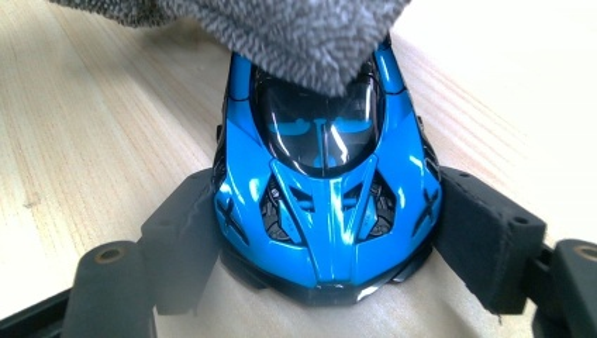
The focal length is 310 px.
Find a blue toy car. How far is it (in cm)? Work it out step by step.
Location: (328, 189)
Edges: (214, 186), (436, 164)
Size in pixels = sqrt((436 - 214)^2 + (186 - 164)^2) = 223 px
Actual size ≈ 5.8 cm
Depth = focal length * actual size / size in pixels = 310 * 5.8 / 223 = 8.1 cm
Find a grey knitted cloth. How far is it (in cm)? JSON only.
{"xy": [321, 40], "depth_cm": 8.3}
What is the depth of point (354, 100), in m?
0.08
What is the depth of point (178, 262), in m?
0.06
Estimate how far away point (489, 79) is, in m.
0.14
